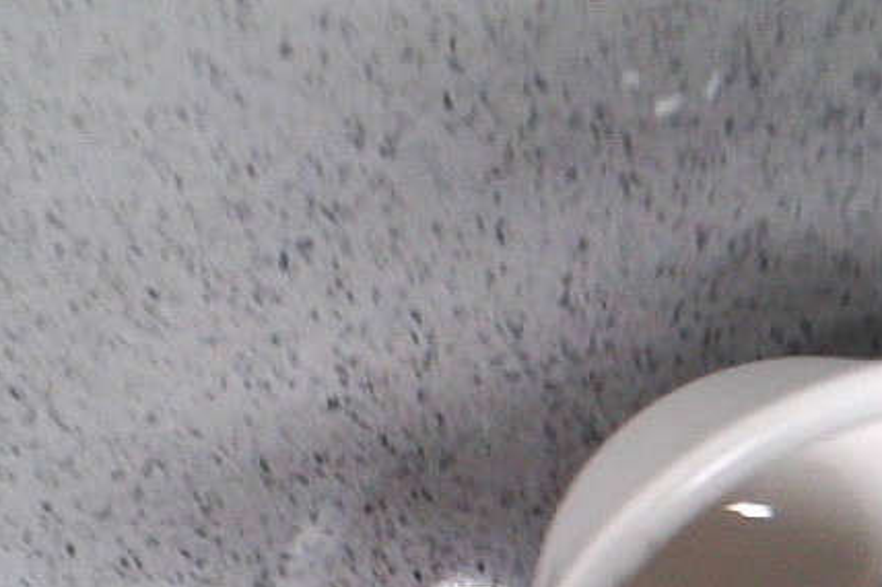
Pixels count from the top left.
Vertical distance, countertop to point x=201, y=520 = 0 millimetres
